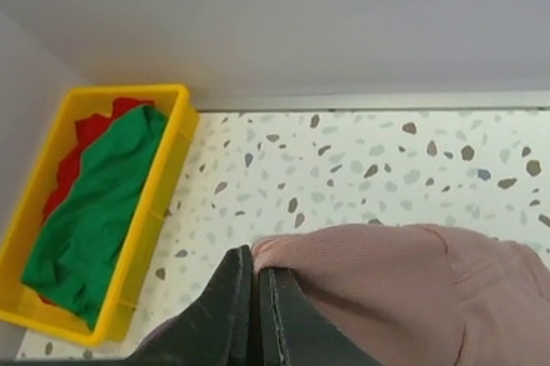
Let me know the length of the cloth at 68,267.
28.1 cm
